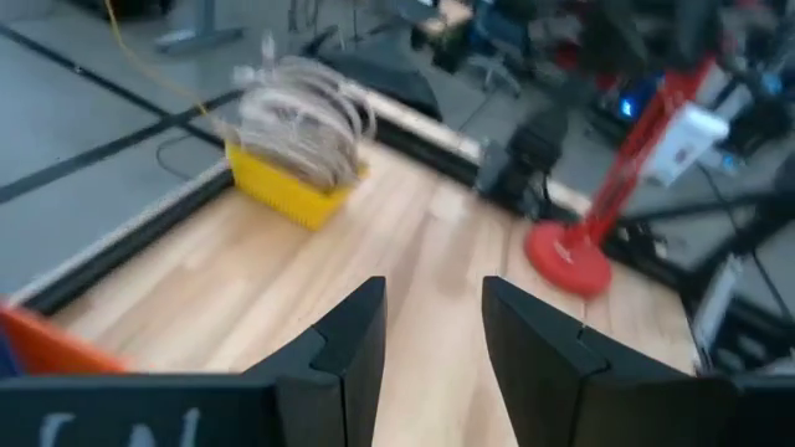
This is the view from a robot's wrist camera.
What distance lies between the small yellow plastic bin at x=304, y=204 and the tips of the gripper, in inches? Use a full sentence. The small yellow plastic bin at x=304, y=204 lies roughly 16.9 inches from the fingertips.
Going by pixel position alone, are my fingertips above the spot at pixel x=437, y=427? Yes.
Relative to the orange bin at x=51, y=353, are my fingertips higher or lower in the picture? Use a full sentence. In the picture, the fingertips appear higher than the orange bin at x=51, y=353.
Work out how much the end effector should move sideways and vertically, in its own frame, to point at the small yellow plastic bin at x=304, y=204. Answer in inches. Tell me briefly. Move 5.3 inches to the left and 3.7 inches down.
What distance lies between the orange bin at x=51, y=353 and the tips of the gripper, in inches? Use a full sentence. The orange bin at x=51, y=353 lies roughly 12.8 inches from the fingertips.
